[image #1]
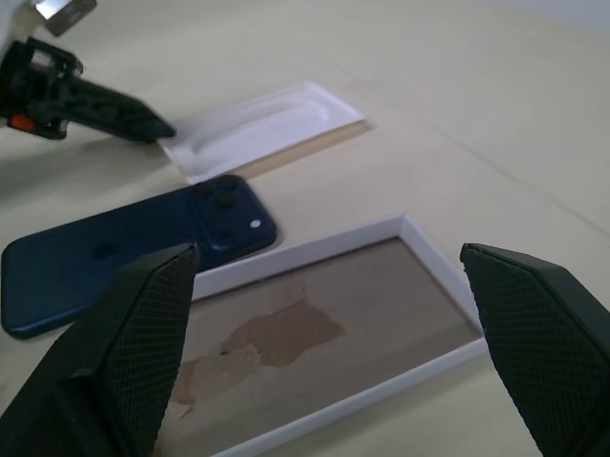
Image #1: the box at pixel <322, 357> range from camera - 7.3 inches
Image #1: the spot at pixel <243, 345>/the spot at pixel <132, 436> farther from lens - The spot at pixel <243, 345>
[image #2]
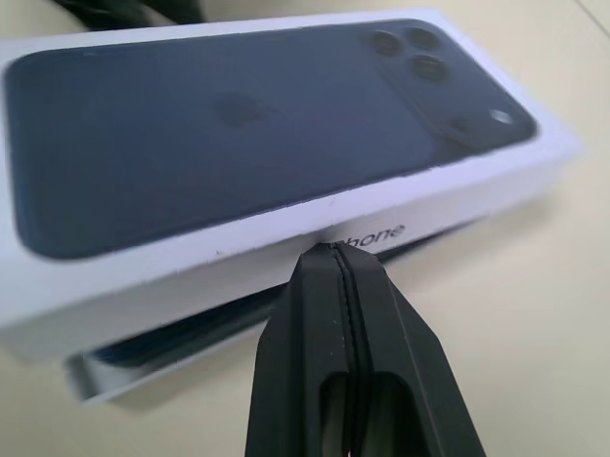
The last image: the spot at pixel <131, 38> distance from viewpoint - 4.5 inches
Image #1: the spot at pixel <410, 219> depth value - 9.5 inches
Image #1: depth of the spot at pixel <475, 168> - 11.4 inches
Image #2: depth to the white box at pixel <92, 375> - 4.7 inches
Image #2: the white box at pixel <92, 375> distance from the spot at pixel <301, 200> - 3.5 inches
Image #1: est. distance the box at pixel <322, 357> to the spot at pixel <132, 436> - 5.1 inches
